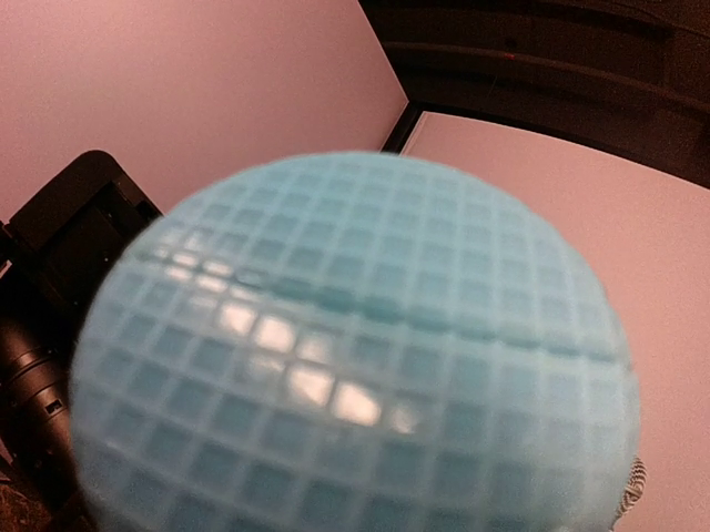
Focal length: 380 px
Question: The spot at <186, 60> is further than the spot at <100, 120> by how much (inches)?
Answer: 2.1 inches

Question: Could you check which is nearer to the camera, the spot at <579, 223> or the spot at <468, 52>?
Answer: The spot at <579, 223>

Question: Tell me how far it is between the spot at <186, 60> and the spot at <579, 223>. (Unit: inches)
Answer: 26.4 inches

